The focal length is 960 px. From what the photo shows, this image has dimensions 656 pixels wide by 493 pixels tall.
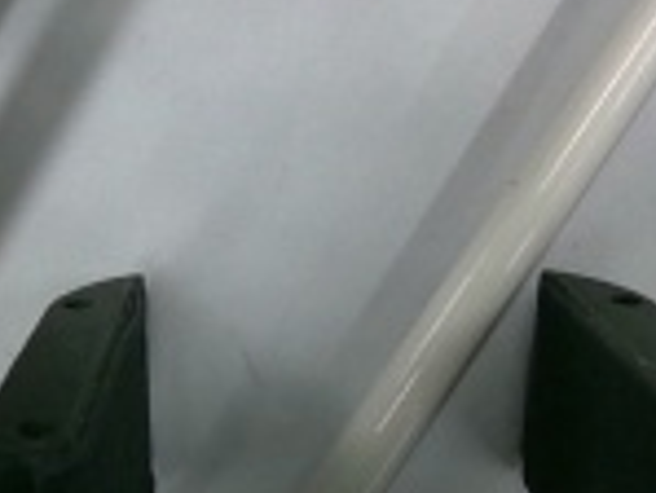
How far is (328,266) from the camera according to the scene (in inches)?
4.22

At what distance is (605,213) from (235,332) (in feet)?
0.142

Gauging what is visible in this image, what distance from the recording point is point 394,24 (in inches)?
4.19

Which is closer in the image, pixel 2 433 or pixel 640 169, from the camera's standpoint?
pixel 2 433

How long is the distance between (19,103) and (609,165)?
0.066 meters

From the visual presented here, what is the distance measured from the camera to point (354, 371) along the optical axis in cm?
10.8

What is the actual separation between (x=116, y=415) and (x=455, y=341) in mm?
45

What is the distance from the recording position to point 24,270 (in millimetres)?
106

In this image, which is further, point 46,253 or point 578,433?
point 46,253

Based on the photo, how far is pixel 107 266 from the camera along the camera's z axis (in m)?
0.106

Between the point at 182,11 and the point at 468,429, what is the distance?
57 millimetres

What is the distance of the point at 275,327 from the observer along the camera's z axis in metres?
0.107

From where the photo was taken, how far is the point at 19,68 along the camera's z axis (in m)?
0.104

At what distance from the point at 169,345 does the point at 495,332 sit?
0.037 meters

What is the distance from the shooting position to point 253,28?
4.16 inches

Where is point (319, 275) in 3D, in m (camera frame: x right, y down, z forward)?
(-0.001, 0.003, 0.107)

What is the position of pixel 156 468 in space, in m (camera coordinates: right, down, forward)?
(-0.020, 0.025, 0.107)

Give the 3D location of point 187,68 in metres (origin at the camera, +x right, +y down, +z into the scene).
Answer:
(-0.016, -0.020, 0.105)

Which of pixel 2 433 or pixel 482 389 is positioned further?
pixel 482 389

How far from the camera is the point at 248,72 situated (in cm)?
10.6

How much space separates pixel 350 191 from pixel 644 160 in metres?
0.033
